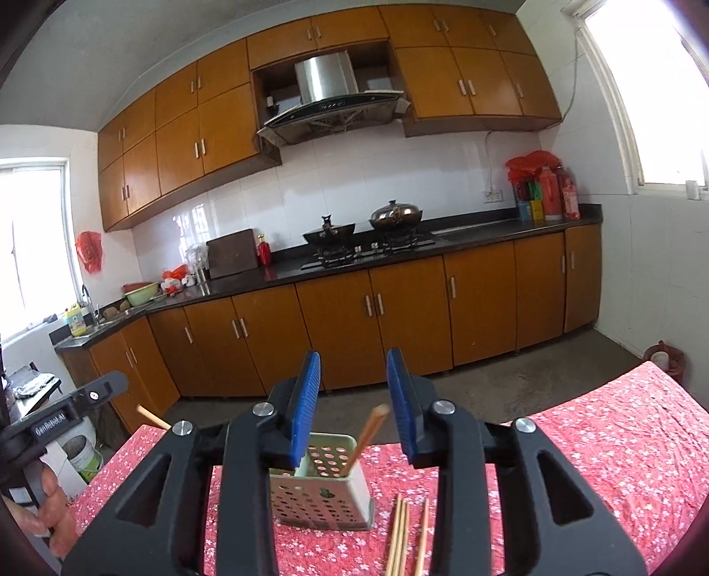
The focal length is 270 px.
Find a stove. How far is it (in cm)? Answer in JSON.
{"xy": [338, 257], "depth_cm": 148.7}
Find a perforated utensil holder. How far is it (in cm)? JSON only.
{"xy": [313, 496], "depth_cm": 22.3}
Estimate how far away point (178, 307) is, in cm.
144.2
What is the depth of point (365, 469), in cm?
35.1
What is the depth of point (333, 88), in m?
1.324
